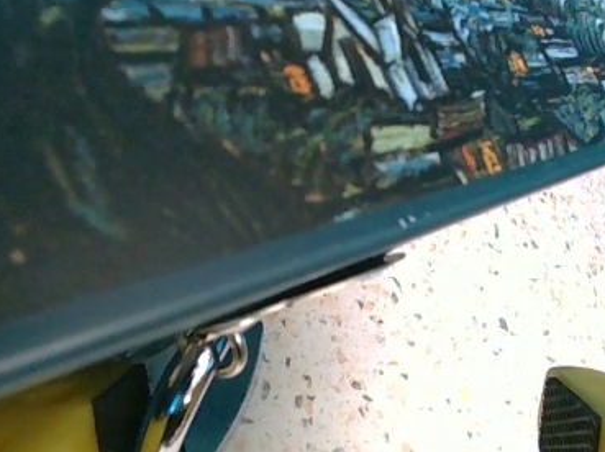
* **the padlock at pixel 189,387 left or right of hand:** left
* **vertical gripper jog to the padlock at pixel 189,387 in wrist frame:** up: 0.7 cm
